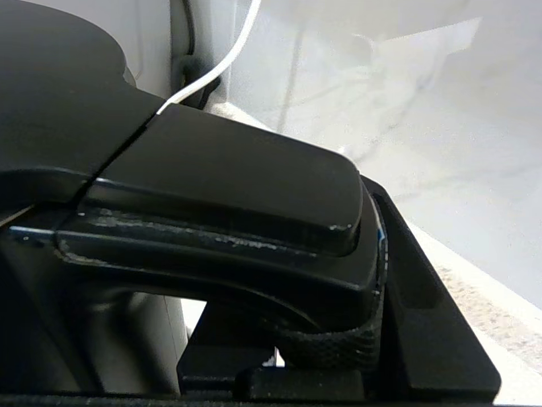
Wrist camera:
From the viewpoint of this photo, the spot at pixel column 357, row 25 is 30 centimeters away.
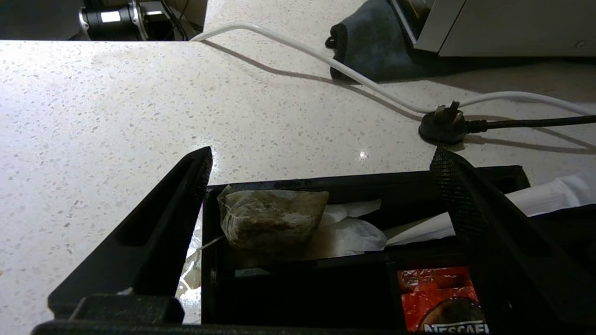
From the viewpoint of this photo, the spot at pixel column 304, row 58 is 33 centimeters away.
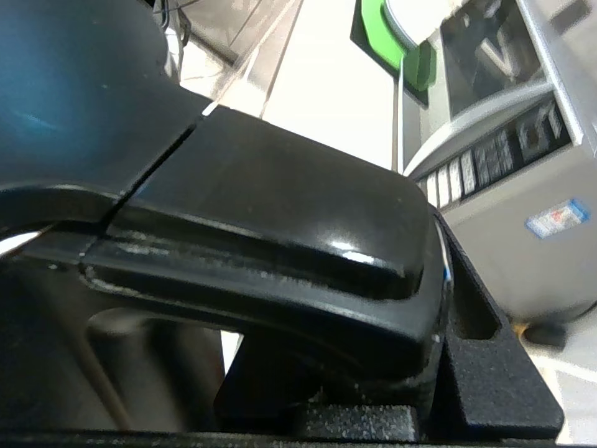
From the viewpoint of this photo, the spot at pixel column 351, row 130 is 68 centimeters away.
